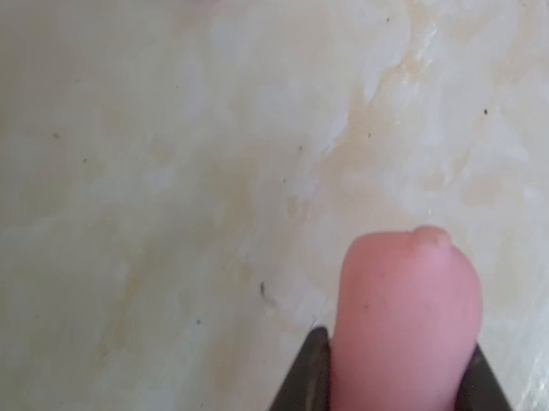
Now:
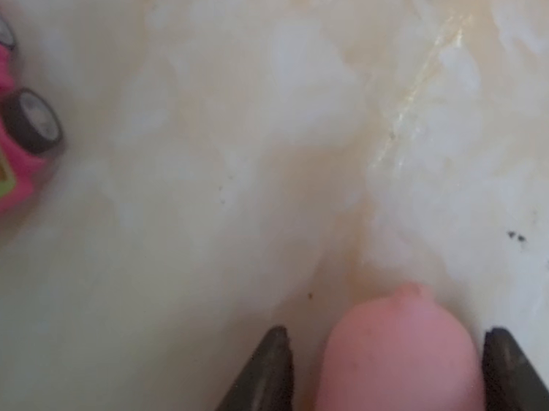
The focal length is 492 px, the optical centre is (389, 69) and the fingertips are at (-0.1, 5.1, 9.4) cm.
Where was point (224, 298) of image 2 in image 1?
[341, 23]
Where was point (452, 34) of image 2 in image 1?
out of view
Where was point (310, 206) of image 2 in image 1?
out of view
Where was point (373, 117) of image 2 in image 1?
out of view
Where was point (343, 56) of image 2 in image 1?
out of view
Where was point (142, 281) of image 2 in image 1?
[296, 15]
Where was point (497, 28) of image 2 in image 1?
out of view
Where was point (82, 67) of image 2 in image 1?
out of view
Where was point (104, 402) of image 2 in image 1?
[284, 72]
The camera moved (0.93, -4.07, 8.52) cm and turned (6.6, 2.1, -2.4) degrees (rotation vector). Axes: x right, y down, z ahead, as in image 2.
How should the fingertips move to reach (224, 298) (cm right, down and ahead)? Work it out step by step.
In image 1: (341, 23)
Lens distortion: small, but non-square pixels can throw off triangulation
Depth ≈ 10.1 cm
Right of the camera ≈ -3.4 cm
Down from the camera ≈ 4.4 cm
From the fingertips = (right, down, depth) − fingertips = (-3.4, 4.4, 10.1) − (-0.1, 5.1, 9.4) = (-3.3, -0.7, 0.7) cm
Is that point where the fingertips would close? maybe
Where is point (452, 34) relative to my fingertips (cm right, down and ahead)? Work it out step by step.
In image 1: out of view, so can't triangulate
Depth ≈ 11.9 cm
Right of the camera = (x − centre x) × depth ÷ focal length = (452 − 389) × 11.9 ÷ 492 = 1.5 cm
Down from the camera = (y − centre y) × depth ÷ focal length = (34 − 69) × 11.9 ÷ 492 = -0.8 cm
From the fingertips = (right, down, depth) − fingertips = (1.5, -0.8, 11.9) − (-0.1, 5.1, 9.4) = (1.6, -5.9, 2.5) cm
Is that point where the fingertips would close? no
